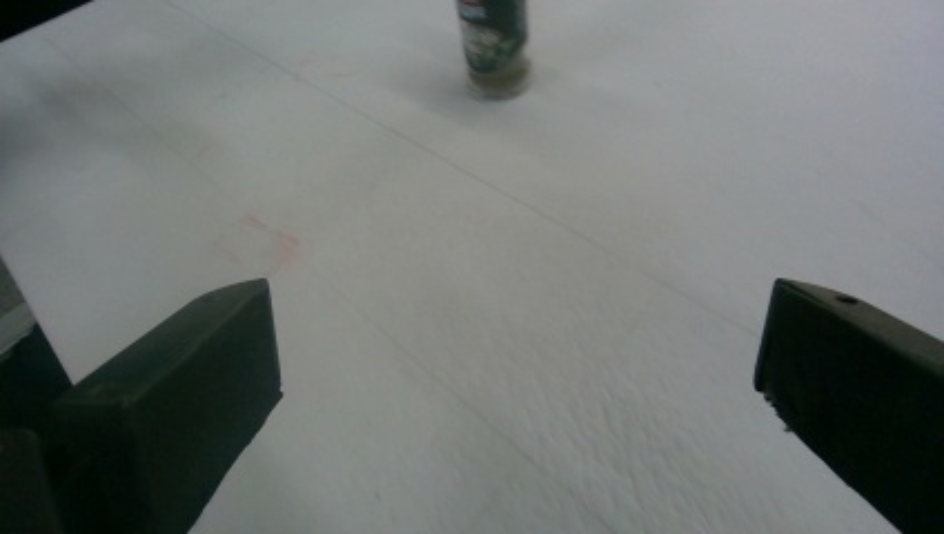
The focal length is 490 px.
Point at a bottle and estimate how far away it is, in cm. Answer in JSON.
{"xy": [497, 45], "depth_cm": 26.1}
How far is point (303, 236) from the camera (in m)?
0.25
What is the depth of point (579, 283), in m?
0.21
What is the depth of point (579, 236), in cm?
22.6
